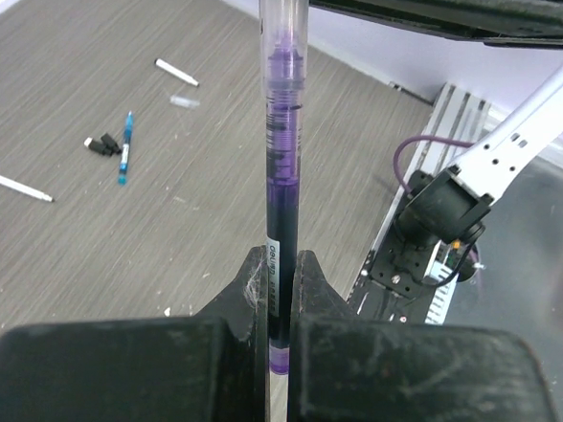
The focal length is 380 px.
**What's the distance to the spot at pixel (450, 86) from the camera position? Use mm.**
681 mm

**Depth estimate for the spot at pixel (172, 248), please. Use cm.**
49.2 cm

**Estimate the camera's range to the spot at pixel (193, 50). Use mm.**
635 mm

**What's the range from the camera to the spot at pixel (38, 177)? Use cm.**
50.5 cm

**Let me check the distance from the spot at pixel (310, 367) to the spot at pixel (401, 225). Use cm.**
51.0 cm

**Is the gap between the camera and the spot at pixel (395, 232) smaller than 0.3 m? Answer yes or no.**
no

